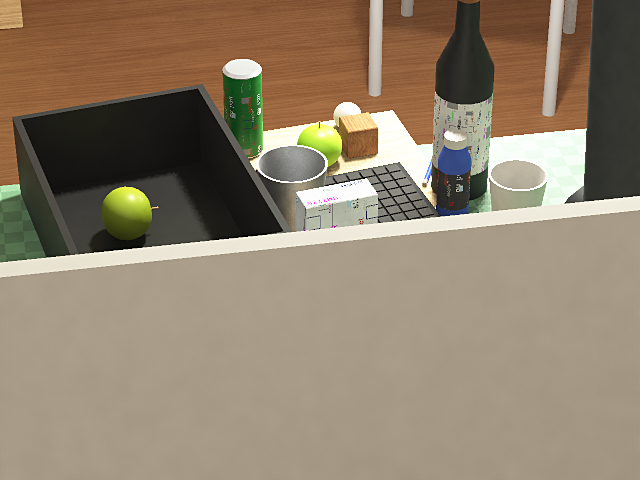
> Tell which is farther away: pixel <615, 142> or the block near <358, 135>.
The block near <358, 135> is deeper.
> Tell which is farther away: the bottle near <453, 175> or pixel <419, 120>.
Pixel <419, 120> is deeper.
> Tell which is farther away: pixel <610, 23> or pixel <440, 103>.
Pixel <440, 103> is deeper.
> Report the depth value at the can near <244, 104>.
It's 2.48 m away.
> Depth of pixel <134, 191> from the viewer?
2.34 m.
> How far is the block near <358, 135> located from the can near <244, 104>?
approx 0.17 m
